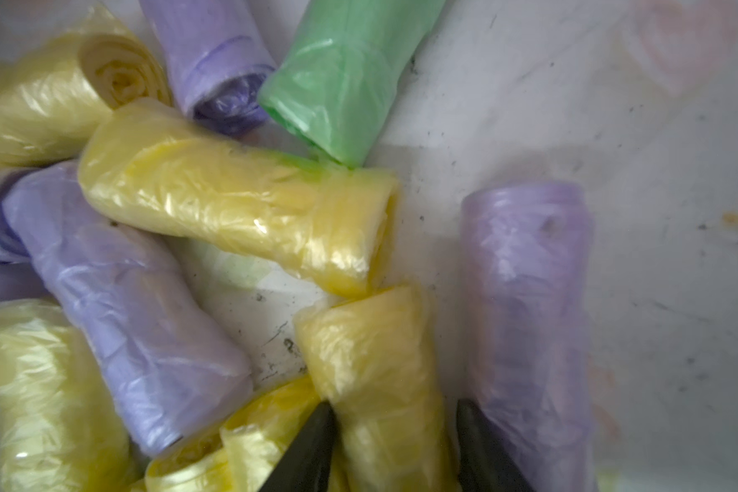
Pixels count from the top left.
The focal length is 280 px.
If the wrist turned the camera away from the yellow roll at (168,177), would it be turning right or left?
Right
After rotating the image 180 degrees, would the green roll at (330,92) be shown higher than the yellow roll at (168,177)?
No
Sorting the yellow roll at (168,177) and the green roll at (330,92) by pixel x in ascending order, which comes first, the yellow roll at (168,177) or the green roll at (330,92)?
The yellow roll
